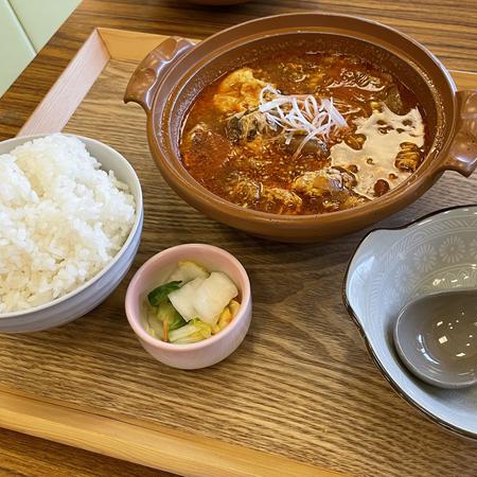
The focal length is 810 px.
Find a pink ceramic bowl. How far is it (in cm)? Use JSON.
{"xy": [159, 277], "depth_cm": 42.6}
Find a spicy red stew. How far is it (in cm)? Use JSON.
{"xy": [303, 135], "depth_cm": 46.3}
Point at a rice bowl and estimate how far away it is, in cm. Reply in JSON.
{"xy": [47, 304], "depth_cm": 38.5}
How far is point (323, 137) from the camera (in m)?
0.467
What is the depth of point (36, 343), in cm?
43.2
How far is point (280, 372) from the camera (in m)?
0.408
